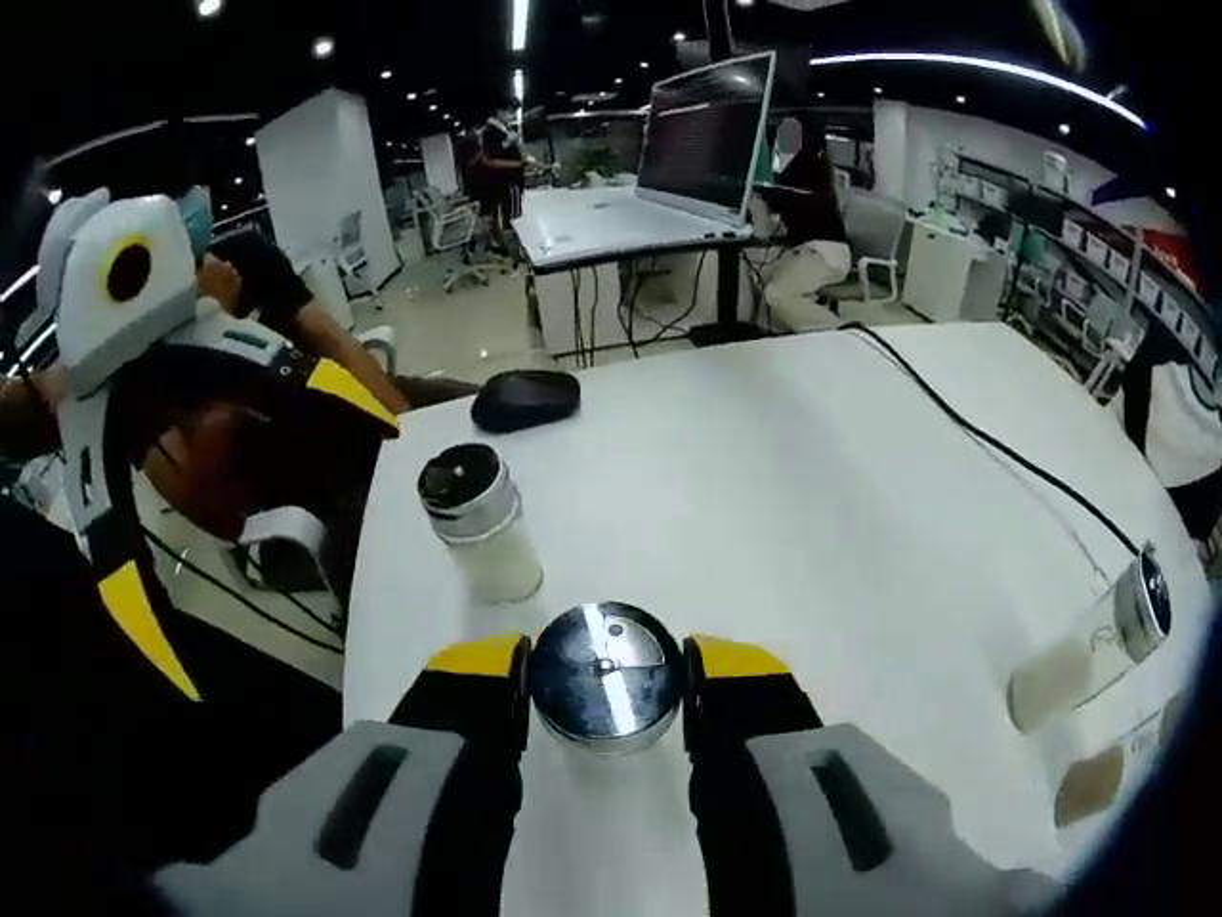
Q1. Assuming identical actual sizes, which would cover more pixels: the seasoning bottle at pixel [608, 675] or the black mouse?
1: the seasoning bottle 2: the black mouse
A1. 1: the seasoning bottle

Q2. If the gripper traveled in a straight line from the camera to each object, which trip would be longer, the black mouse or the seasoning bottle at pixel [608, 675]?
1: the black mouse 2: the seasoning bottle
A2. 1: the black mouse

